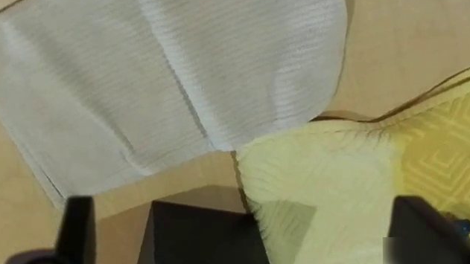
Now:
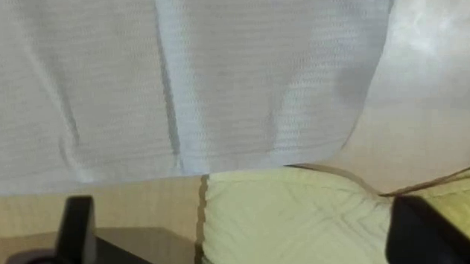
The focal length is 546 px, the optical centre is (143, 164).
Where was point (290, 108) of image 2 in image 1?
[282, 87]
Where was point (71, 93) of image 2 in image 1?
[117, 120]
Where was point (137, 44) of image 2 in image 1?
[153, 74]
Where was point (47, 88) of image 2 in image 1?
[99, 121]
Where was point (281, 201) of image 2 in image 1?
[294, 148]
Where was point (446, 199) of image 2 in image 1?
[425, 115]
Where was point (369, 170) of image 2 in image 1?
[359, 105]
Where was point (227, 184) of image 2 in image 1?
[249, 148]
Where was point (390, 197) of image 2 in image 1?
[381, 121]
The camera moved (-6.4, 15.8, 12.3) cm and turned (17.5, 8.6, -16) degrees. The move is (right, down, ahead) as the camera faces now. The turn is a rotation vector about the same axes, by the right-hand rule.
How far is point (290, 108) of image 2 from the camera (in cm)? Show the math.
Match in image 1: (282, 87)
Lens distortion: small
Without the rotation = (282, 87) rotated by (-17.5, -8.6, 16) degrees = (191, 283)
Disparity in y = 283 - 108 = 175 px
Pixels from centre = 283 - 164 = 119 px
Depth = (focal length * move down - pixels from centre * move ahead) / disparity = (546 * 15.8 - 119 * 12.3) / 175 = (8626.8 - 1463.7) / 175 = 7163.1 / 175 = 40.9 cm
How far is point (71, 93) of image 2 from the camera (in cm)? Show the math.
Match in image 1: (117, 120)
Lens distortion: small
Without the rotation = (117, 120) rotated by (-17.5, -8.6, 16) degrees = (23, 270)
Disparity in y = 270 - 93 = 177 px
Pixels from centre = 270 - 164 = 106 px
Depth = (focal length * move down - pixels from centre * move ahead) / disparity = (546 * 15.8 - 106 * 12.3) / 177 = (8626.8 - 1303.8) / 177 = 7323 / 177 = 41.4 cm
